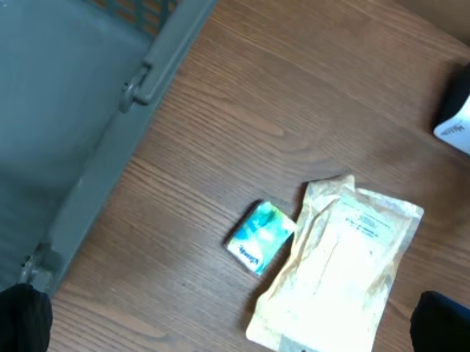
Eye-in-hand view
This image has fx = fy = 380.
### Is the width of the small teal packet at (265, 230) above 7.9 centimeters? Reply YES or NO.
NO

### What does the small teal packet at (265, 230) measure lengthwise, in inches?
around 2.9 inches

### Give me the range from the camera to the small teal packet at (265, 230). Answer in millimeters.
The small teal packet at (265, 230) sits about 440 millimeters away.

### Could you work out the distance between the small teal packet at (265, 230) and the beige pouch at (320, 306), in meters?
Approximately 0.108 meters.

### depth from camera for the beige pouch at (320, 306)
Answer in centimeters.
About 43.6 centimeters from the camera.

